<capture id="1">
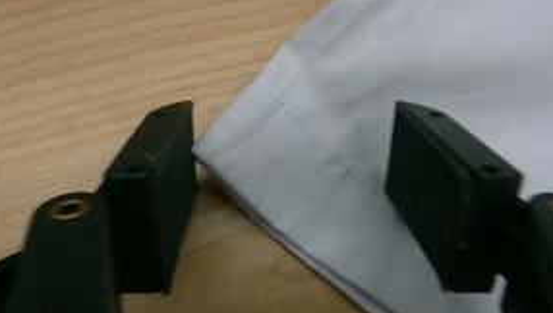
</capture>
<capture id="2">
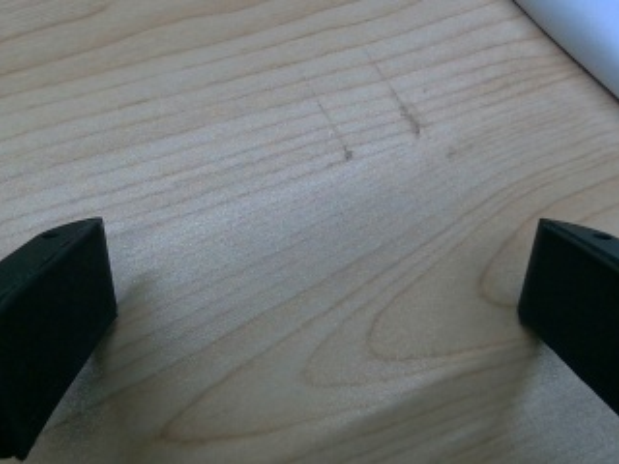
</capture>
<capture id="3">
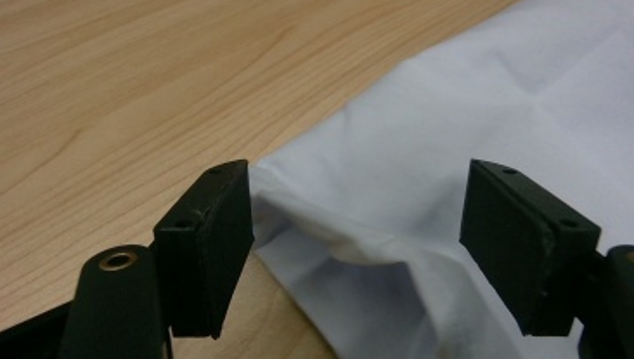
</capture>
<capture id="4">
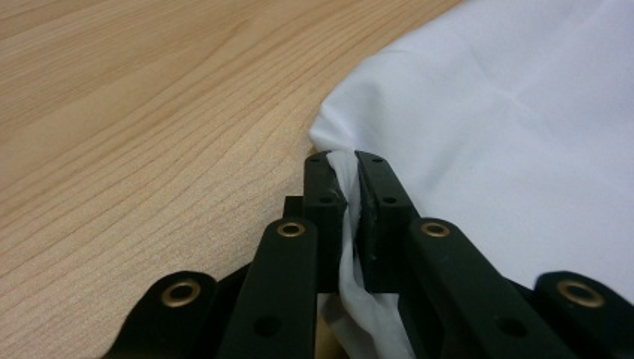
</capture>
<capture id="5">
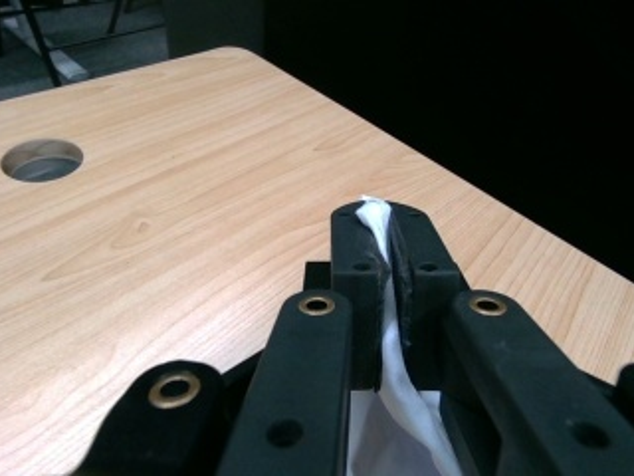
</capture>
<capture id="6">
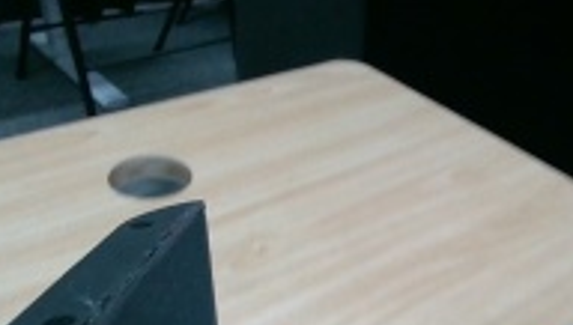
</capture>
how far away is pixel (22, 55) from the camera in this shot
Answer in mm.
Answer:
Depth: 1949 mm.
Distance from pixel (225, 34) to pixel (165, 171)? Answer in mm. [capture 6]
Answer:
Just about 1986 mm.
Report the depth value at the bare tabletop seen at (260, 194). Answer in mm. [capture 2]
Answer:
107 mm, roughly.
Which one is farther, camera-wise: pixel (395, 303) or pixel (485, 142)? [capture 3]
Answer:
The more distant is pixel (485, 142).
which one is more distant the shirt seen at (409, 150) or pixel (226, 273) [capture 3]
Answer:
The shirt seen at (409, 150) is further away.
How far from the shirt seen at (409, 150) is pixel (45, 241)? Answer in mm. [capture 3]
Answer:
Close to 139 mm.
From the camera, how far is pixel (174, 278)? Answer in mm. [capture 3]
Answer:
Around 72 mm.
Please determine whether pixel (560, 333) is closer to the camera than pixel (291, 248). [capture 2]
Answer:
yes
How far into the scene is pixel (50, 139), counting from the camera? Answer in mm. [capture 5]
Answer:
Looks like 330 mm.
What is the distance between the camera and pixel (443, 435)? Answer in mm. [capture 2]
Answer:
87 mm or so.
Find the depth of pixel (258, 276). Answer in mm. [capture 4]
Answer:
Around 60 mm.
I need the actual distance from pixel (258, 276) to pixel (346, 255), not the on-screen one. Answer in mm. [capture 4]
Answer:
Just about 30 mm.
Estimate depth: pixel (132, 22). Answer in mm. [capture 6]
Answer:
About 2386 mm.
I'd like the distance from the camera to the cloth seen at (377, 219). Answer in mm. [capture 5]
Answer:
104 mm or so.
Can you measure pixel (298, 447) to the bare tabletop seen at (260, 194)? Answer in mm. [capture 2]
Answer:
Around 59 mm, point to point.
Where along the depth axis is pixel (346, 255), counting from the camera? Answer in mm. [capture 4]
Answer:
Roughly 84 mm.
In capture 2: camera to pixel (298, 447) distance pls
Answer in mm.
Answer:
Around 84 mm.
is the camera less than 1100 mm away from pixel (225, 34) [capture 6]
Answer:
no
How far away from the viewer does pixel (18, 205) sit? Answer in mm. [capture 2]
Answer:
It's about 102 mm away.
